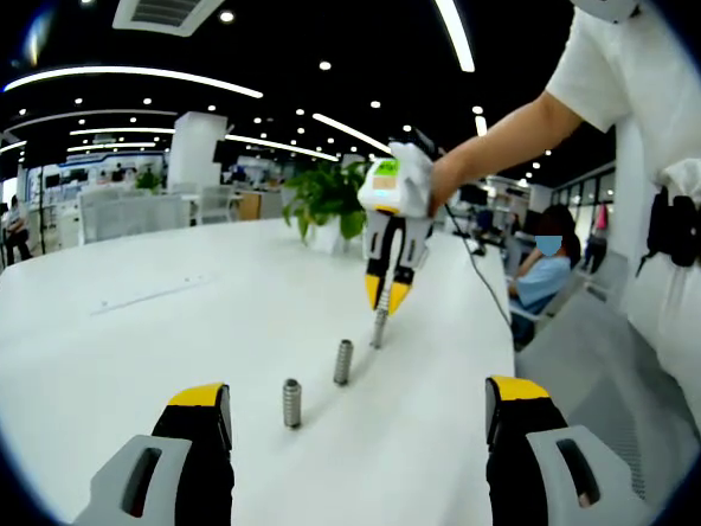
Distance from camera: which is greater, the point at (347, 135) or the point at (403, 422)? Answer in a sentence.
The point at (347, 135), it's more distant.
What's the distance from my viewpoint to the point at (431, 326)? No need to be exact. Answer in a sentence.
I'd say 0.42 m.
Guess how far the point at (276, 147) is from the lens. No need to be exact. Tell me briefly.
Depth: 5.58 m.
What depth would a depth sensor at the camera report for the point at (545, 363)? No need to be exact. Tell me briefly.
Estimated at 0.25 m.
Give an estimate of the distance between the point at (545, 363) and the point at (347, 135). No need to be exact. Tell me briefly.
Around 6.16 m.
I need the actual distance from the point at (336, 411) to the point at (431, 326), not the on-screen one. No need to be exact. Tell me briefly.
Estimated: 0.26 m.
